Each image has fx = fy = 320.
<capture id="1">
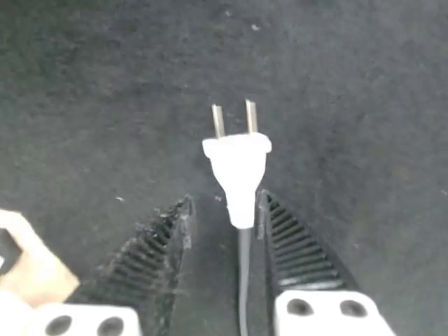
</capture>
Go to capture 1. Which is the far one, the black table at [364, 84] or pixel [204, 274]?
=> Pixel [204, 274].
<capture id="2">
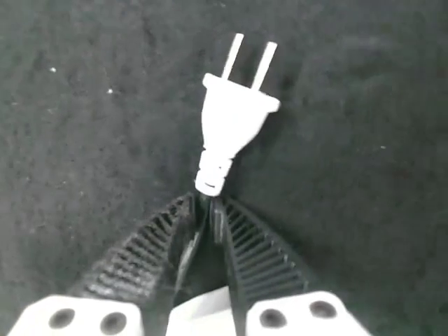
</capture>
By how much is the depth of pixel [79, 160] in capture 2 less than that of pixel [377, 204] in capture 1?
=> 1.0 inches.
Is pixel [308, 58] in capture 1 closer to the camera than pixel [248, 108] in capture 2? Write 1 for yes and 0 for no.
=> 0
